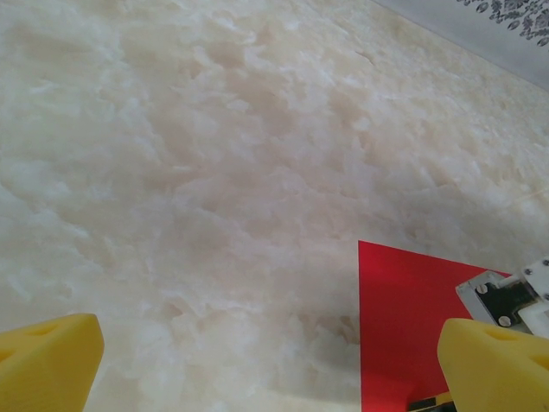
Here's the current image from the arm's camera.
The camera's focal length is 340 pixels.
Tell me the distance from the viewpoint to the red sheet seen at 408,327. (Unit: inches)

11.3 inches.

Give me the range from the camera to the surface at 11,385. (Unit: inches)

It's about 2.4 inches away.

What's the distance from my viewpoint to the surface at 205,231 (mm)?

254 millimetres, roughly.

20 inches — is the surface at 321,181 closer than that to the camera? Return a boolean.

True

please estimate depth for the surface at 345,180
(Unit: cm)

32.2 centimetres, roughly.

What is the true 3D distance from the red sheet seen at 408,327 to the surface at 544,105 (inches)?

My estimate is 18.2 inches.

